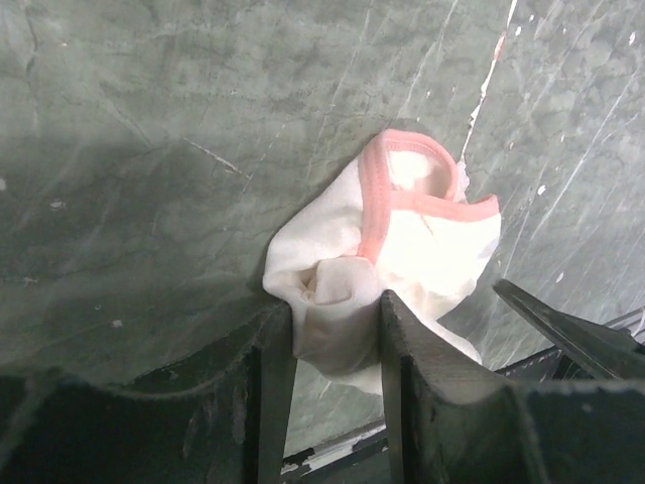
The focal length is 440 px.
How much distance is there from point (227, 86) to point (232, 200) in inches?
1.19

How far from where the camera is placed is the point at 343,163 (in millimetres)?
141

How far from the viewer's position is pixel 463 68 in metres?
0.156

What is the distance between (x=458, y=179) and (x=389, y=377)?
8.6cm

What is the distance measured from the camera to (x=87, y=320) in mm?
114

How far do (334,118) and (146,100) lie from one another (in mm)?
53

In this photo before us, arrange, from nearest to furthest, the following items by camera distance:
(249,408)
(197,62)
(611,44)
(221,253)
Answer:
(249,408) → (197,62) → (221,253) → (611,44)

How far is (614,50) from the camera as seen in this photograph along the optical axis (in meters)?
0.217

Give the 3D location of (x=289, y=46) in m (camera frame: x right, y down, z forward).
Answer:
(-0.008, -0.051, 0.114)

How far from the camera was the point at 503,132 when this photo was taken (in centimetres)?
18.8

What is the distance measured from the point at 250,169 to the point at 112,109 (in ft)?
0.122

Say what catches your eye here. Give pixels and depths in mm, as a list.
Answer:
- underwear (402, 237): 160 mm

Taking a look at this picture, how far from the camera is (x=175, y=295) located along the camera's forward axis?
12.6cm

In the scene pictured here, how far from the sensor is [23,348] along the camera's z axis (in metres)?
0.108

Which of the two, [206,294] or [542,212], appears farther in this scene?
[542,212]

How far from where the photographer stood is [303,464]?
0.663 ft

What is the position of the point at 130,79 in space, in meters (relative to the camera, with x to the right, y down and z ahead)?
(-0.041, -0.035, 0.097)
